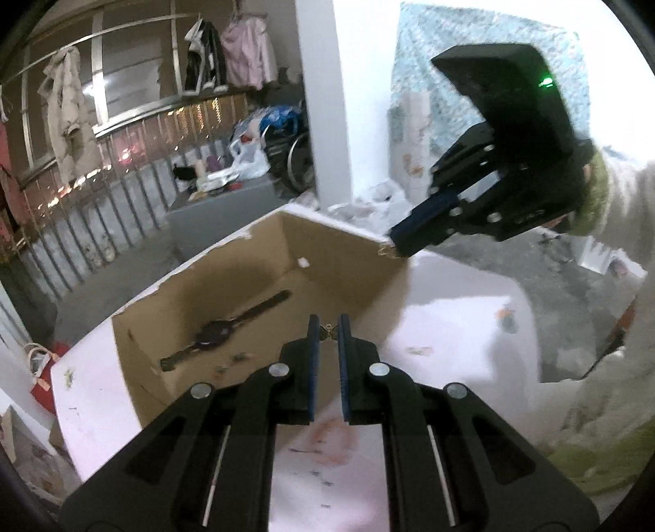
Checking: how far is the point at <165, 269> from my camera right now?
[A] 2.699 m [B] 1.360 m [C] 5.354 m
B
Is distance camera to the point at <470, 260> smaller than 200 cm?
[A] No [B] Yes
B
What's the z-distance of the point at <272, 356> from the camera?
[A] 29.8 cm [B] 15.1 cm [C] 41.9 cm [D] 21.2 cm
A
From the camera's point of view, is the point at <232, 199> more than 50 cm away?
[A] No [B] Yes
B
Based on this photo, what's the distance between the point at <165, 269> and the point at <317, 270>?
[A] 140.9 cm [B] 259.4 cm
A
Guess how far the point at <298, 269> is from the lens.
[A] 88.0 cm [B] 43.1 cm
B
